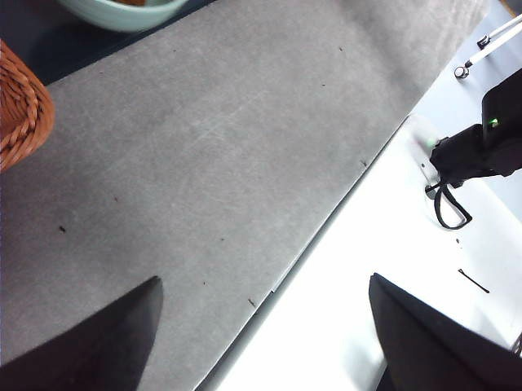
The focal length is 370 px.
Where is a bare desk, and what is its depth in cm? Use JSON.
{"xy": [212, 164], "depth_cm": 34.2}
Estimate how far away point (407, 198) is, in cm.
45.5
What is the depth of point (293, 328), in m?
0.33
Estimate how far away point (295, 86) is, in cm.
42.5
